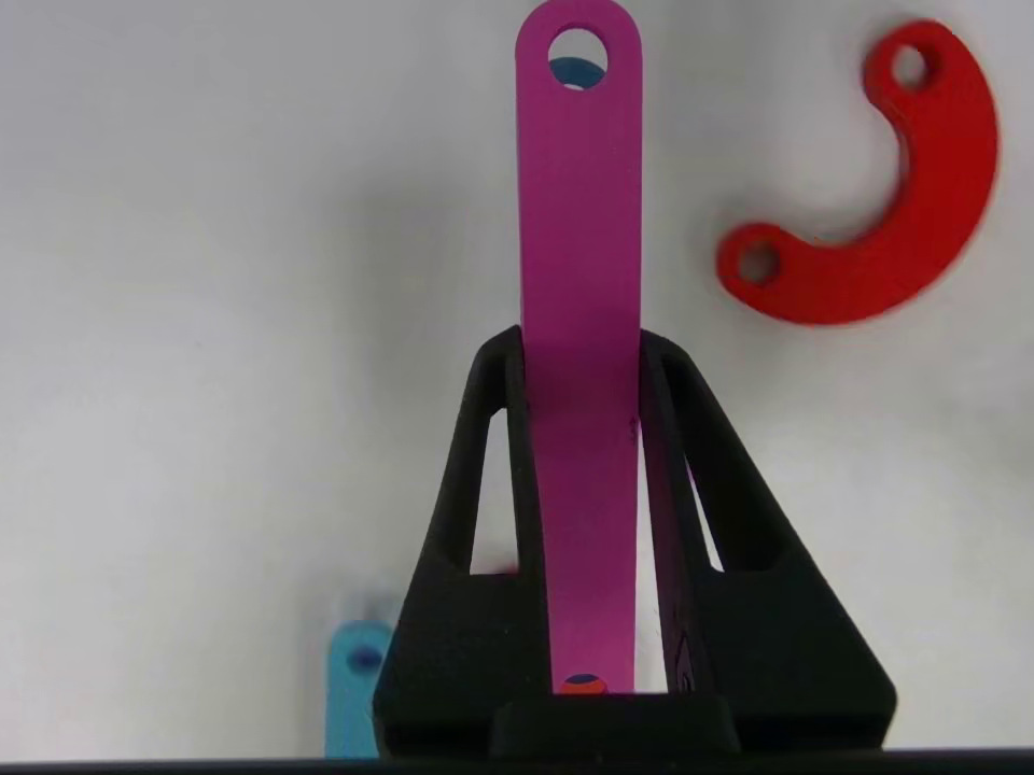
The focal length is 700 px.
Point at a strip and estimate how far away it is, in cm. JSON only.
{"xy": [580, 215], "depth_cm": 10.9}
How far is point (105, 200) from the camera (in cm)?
16.2
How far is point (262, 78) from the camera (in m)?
0.155
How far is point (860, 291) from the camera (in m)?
0.156
